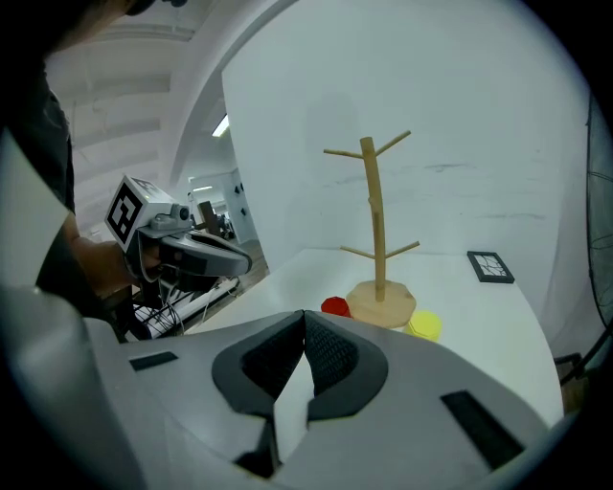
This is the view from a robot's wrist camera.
Can you tell how far the surface at [319, 127] is from the camera? Use metres.

About 0.470m

the depth at the surface at [197, 307]? Use metres.

About 1.588m

Report the point-to-point distance between the surface at [197, 307] and the surface at [261, 283]. Use metres.

About 1.852m

Give me the depth of the surface at [405, 150]. Use metres.

About 0.352m

